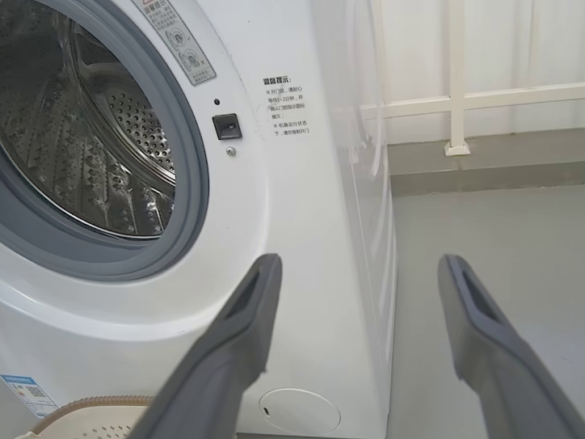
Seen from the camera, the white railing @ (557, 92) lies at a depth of ninety centimetres.
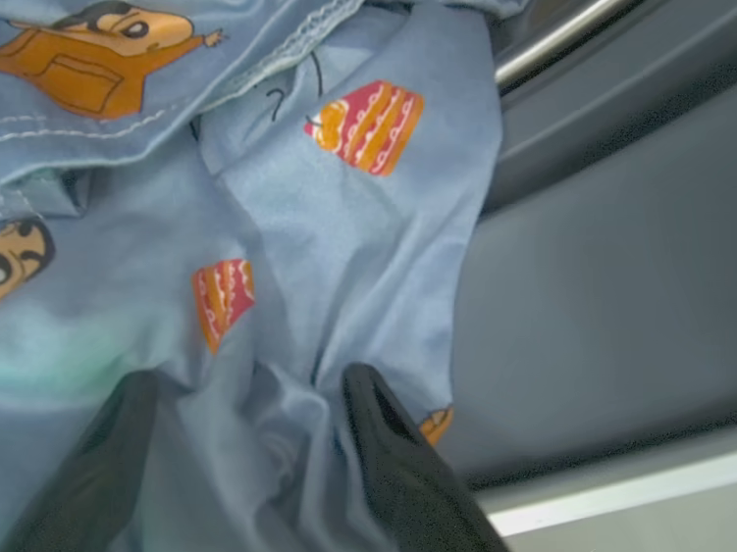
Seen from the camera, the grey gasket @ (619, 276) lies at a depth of ten centimetres.
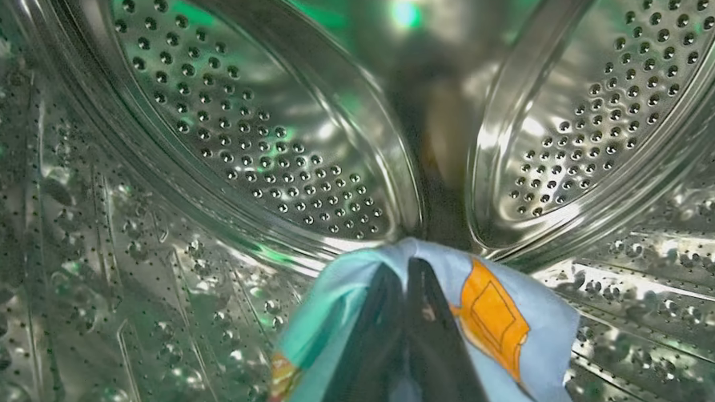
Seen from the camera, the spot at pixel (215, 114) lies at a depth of thirty-four centimetres.
